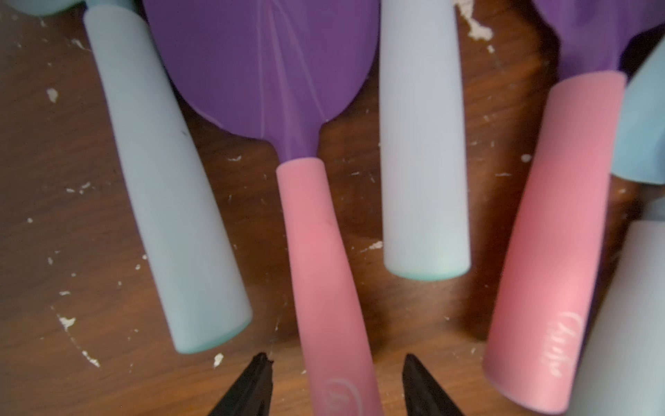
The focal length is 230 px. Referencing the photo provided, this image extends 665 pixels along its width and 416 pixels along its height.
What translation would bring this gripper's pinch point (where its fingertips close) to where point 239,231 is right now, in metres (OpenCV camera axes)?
(-0.039, -0.045, 0.003)

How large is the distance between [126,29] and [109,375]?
14.8 cm

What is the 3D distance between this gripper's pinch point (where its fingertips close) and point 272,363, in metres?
0.04

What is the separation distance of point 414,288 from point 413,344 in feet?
0.09

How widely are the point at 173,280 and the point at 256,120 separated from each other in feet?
0.19

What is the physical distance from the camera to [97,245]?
0.10 metres

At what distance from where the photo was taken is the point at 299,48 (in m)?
0.08

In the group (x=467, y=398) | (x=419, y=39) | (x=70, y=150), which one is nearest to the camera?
(x=419, y=39)

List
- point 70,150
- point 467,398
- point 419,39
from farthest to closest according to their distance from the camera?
point 467,398, point 70,150, point 419,39

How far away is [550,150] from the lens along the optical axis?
0.256 feet

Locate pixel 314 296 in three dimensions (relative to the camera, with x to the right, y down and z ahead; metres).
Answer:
(-0.006, 0.025, 0.077)

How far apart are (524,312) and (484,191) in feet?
0.14

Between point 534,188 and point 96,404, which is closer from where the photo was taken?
point 534,188

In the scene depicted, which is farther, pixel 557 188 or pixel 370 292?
pixel 370 292

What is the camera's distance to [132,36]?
7.3 cm

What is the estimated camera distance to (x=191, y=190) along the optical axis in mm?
76

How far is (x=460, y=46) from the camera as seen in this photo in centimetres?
8.1

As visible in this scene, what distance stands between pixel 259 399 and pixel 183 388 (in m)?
0.07

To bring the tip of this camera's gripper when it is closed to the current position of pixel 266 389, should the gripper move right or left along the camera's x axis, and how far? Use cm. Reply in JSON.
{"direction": "left", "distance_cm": 2.5}

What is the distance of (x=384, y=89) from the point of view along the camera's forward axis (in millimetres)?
75

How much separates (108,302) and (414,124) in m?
0.15

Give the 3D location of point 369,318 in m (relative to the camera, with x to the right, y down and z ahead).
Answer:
(0.017, 0.043, 0.106)

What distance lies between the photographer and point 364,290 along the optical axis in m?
0.10

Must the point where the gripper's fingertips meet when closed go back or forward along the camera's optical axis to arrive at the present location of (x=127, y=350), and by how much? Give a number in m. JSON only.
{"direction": "forward", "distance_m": 0.020}

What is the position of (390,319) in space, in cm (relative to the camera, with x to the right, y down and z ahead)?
(2.7, 4.3, 10.6)

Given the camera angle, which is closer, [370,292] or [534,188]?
[534,188]

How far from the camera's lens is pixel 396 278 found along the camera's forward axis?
10.1 cm
